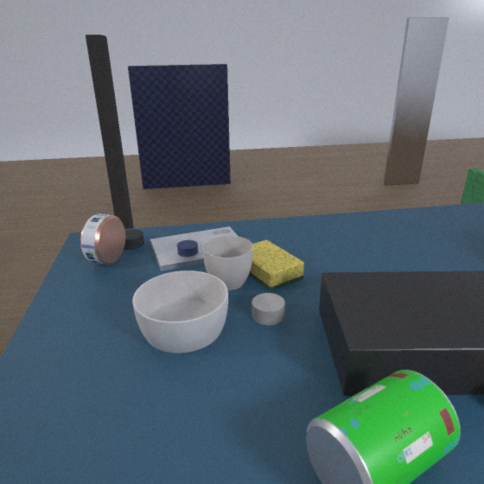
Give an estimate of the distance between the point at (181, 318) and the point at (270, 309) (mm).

122 mm

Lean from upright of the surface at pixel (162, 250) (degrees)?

90 degrees

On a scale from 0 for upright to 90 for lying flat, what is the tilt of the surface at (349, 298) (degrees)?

90 degrees

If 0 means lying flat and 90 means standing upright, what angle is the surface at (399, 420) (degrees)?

23 degrees

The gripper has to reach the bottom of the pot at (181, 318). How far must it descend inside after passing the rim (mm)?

45 mm

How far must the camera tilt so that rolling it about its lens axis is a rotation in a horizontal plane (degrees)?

64 degrees

